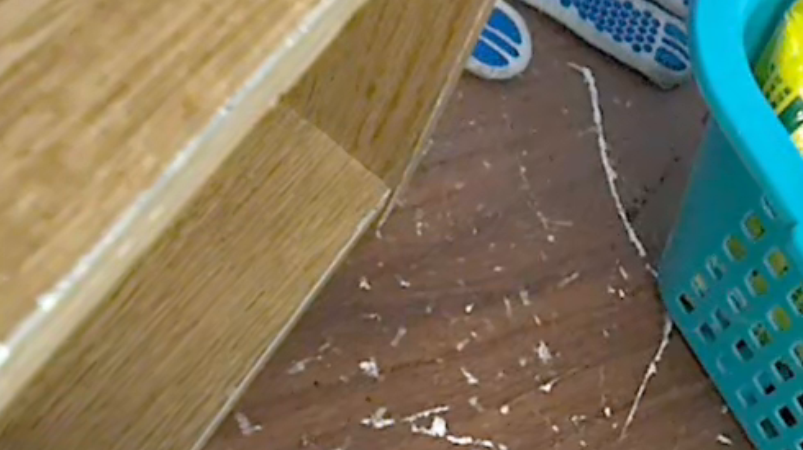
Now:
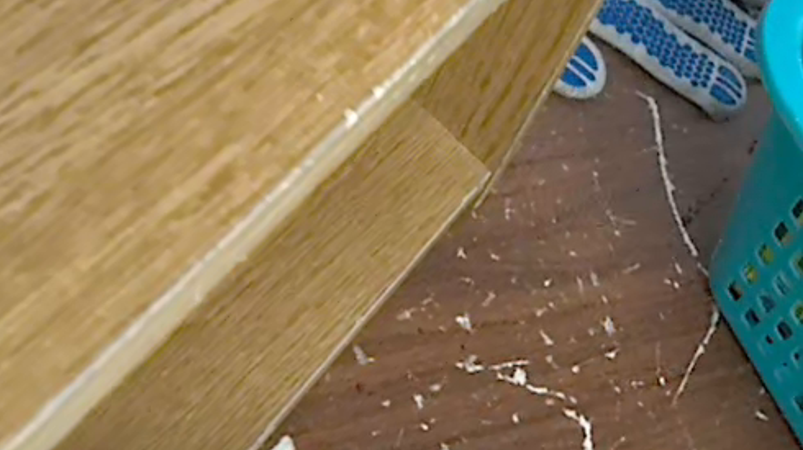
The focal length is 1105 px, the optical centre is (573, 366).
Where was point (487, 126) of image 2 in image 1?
[380, 139]
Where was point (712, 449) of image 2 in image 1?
out of view
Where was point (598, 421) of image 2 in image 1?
out of view
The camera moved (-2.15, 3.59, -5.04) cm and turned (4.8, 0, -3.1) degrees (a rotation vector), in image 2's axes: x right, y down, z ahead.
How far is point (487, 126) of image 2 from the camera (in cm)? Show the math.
Same point in image 1: (380, 139)
Lens distortion: small, but non-square pixels can throw off triangulation
Depth ≈ 34.8 cm
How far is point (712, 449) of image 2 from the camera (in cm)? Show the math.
Same point in image 1: out of view, so can't triangulate
Depth ≈ 37.2 cm
